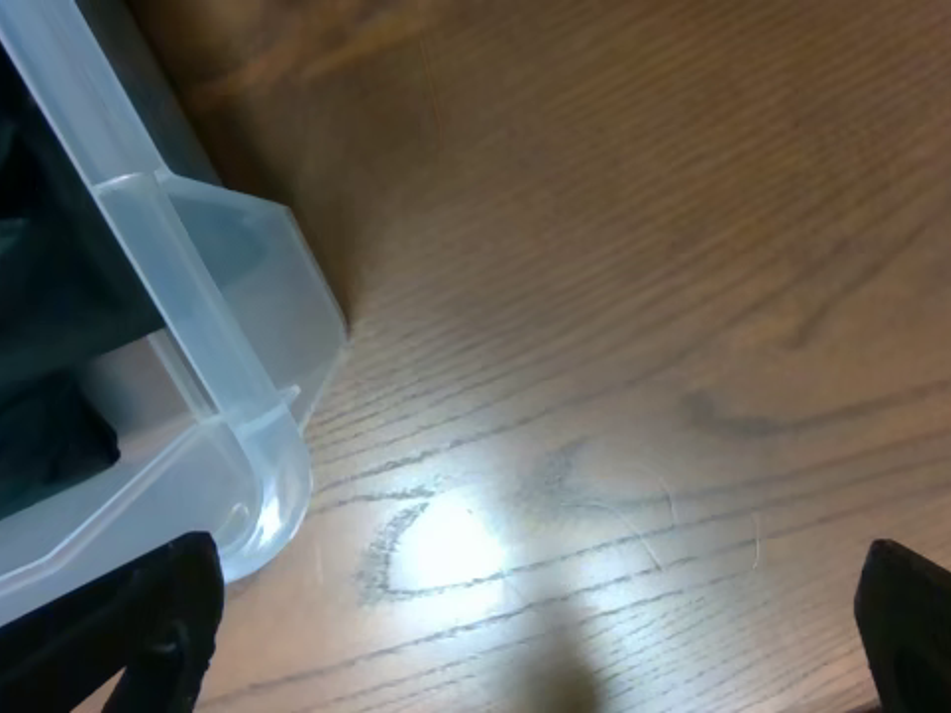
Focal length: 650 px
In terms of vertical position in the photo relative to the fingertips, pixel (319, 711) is further down.
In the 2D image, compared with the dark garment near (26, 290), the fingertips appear lower.
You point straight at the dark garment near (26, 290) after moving 158 mm to the left and 8 mm up.
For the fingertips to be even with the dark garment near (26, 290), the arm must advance 113 mm.
